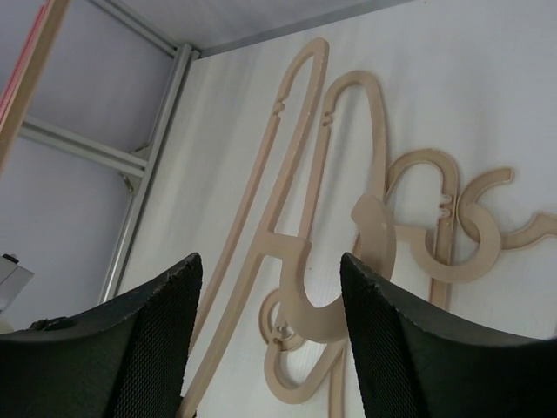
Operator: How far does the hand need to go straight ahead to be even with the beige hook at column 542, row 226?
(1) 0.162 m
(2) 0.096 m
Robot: 2
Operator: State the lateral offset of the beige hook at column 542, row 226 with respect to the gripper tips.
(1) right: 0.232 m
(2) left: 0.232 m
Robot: 1
